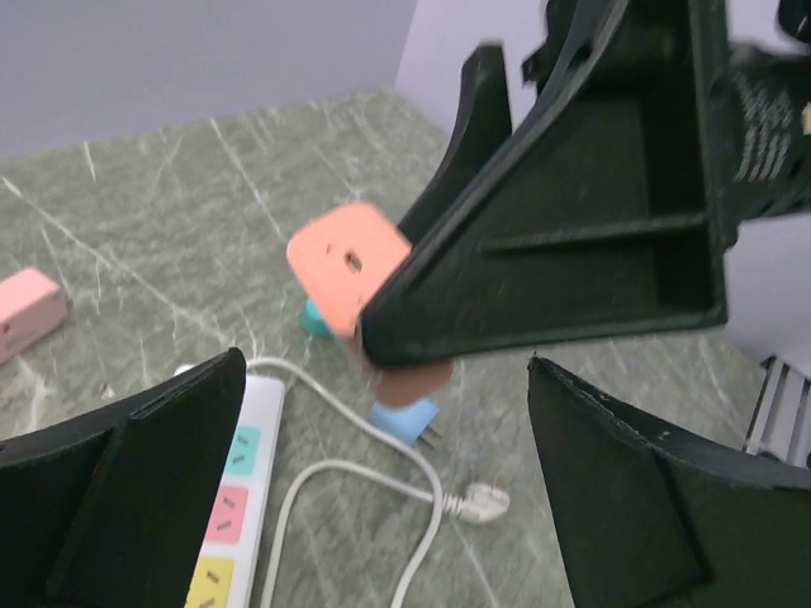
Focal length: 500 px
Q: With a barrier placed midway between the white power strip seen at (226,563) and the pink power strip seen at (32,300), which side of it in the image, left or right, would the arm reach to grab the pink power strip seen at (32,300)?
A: Left
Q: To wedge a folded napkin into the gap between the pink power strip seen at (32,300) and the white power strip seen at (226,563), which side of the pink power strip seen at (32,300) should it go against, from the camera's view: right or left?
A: Right
